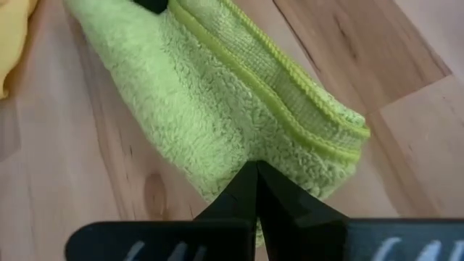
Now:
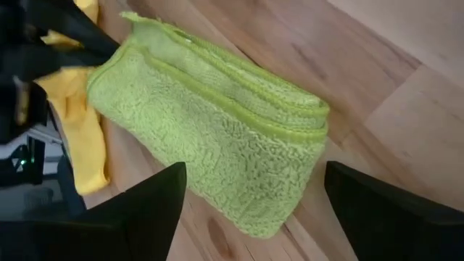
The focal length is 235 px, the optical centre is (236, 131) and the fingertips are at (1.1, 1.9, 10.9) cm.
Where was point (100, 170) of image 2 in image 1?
[1, 76]
